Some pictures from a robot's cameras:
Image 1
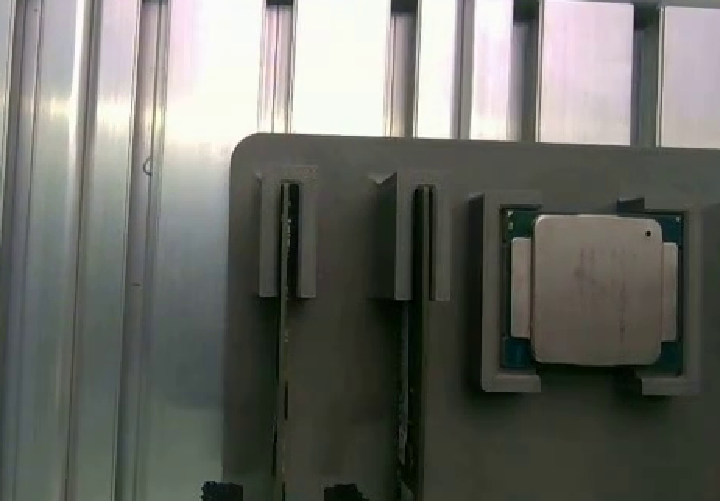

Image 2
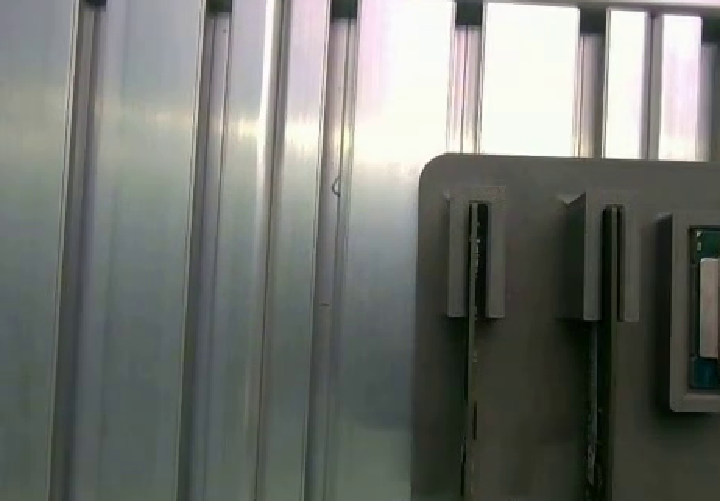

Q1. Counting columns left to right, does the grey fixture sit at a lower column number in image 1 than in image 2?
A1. Yes

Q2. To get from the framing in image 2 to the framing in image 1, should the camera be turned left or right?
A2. Right

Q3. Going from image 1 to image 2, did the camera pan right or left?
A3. Left

